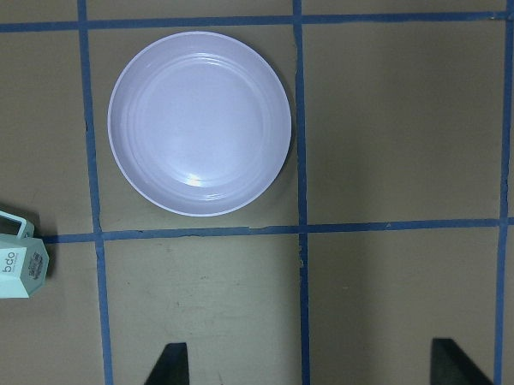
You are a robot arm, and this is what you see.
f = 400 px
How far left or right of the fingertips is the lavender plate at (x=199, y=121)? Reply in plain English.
Approximately 10.3 cm left.
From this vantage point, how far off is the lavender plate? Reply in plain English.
Maybe 45.3 cm.
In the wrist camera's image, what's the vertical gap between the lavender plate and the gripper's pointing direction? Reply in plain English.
12.0 cm up.
